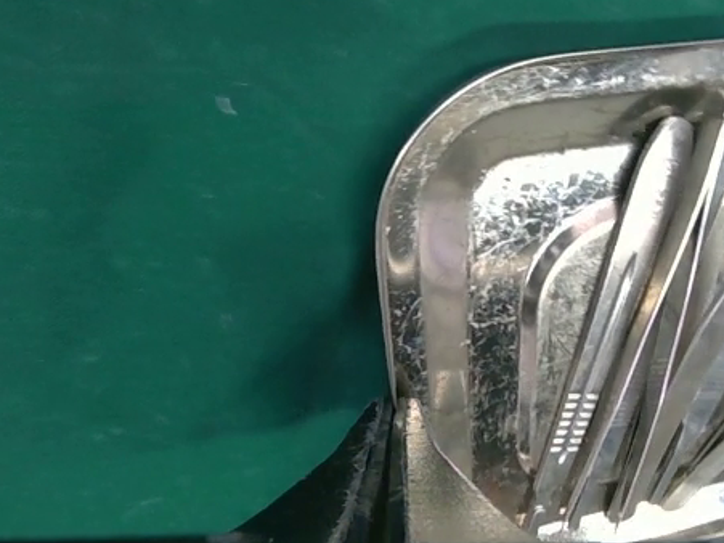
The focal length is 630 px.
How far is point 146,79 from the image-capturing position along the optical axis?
118 mm

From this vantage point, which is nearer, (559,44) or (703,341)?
(559,44)

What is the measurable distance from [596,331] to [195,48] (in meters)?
0.108

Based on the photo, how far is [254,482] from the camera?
166 millimetres

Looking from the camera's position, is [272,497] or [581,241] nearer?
[581,241]

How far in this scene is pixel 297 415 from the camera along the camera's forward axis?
157 mm

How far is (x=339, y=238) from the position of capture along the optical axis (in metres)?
0.136

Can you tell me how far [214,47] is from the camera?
0.117 m

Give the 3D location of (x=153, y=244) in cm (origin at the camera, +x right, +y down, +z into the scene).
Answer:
(-4.2, -0.5, 13.2)

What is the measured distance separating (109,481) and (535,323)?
112 mm

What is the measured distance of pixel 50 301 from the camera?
0.136 m

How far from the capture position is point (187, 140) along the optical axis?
0.406 feet

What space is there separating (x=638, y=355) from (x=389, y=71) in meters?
0.095

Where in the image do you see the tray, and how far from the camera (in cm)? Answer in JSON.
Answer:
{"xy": [403, 259], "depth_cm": 13.4}

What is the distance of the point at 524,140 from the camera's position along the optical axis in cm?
12.9

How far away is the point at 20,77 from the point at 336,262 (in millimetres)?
66

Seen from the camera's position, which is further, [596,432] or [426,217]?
[596,432]

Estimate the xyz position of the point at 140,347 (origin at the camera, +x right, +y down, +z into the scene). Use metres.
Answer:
(-0.049, 0.017, 0.143)
